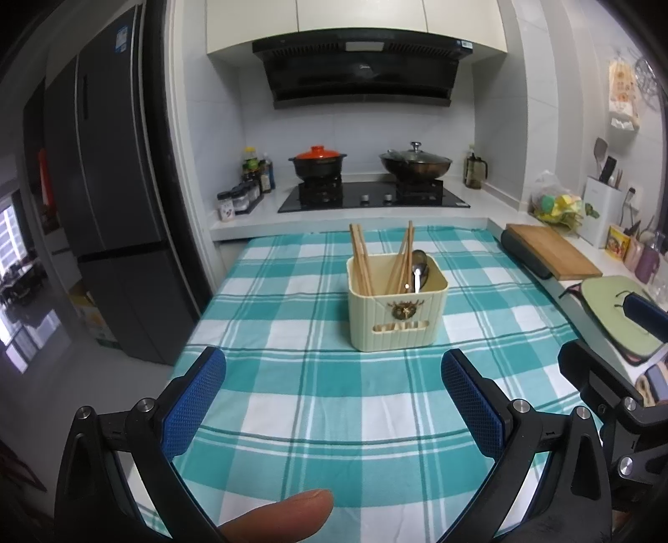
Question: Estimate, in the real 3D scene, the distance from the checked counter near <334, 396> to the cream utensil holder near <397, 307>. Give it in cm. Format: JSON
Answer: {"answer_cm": 16.7}

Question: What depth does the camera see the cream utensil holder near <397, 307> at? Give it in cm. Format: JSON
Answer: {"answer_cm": 37.8}

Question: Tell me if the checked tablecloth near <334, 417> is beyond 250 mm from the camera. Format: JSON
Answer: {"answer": true}

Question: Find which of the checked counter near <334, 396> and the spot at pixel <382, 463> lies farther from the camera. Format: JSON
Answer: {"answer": "checked counter near <334, 396>"}

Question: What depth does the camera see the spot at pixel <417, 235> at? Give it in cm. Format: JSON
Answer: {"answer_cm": 80.9}

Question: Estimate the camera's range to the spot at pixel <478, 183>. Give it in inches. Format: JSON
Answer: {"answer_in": 44.7}

